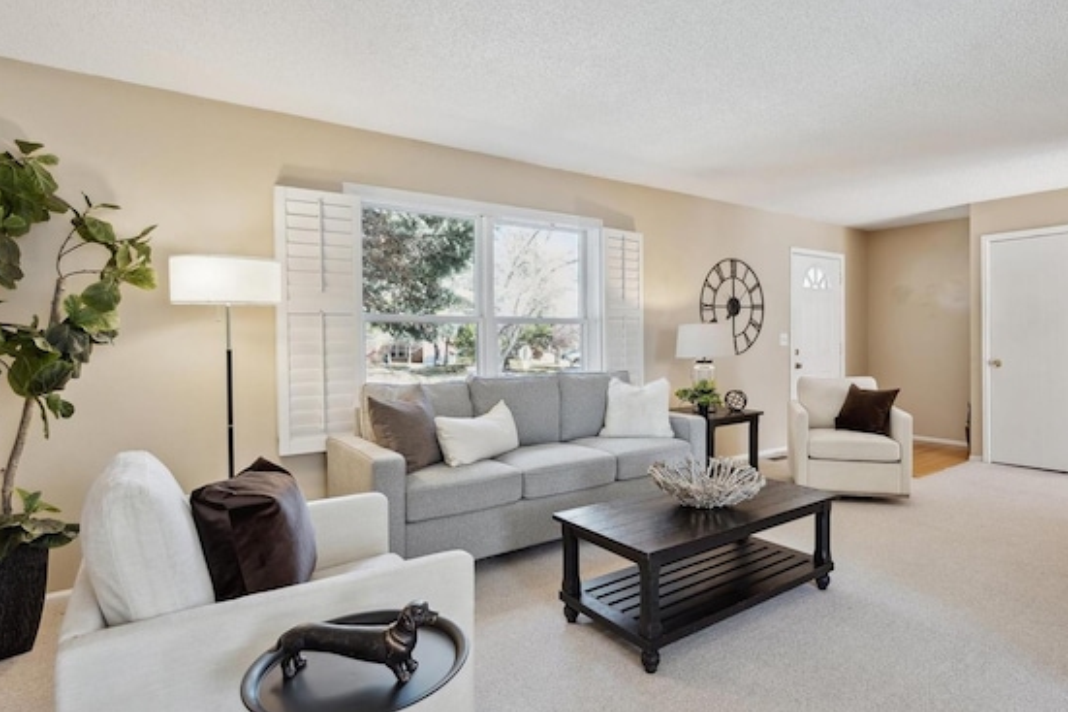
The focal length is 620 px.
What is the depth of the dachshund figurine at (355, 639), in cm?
122.9
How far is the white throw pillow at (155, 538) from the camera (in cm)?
139.0
